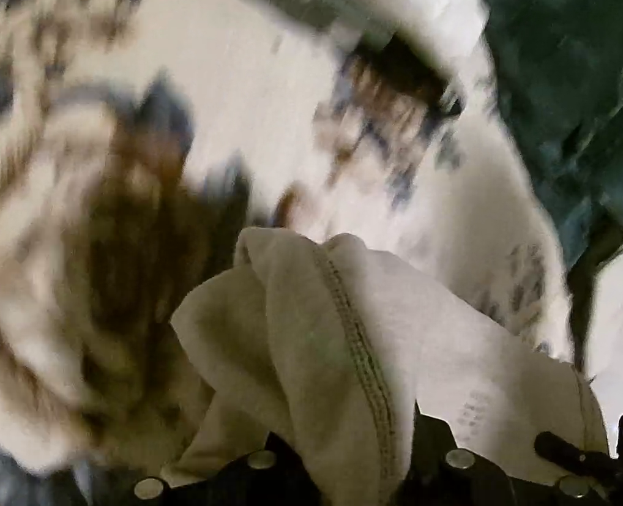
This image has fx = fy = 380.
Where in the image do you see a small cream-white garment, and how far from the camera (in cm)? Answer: (328, 337), 10.0 cm
